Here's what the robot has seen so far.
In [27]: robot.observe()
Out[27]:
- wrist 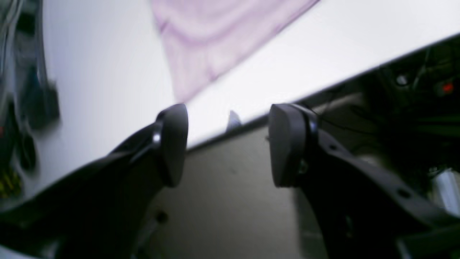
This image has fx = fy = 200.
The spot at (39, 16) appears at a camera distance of 46.0cm.
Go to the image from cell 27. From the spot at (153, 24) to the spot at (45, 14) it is 35.5cm.
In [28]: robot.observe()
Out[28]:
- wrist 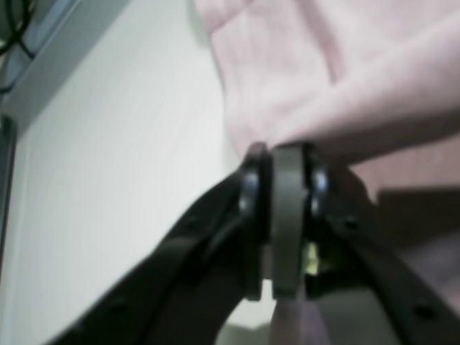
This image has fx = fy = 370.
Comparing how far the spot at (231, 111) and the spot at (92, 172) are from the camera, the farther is the spot at (92, 172).
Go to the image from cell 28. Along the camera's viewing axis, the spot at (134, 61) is 29.7cm out.
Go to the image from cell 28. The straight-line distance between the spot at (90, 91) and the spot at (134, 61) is 6.8cm.
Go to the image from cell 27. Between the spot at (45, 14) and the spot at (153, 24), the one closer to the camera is the spot at (153, 24).
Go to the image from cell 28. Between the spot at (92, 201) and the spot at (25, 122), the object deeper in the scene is the spot at (25, 122).
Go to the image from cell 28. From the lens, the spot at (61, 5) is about 46.0cm away.
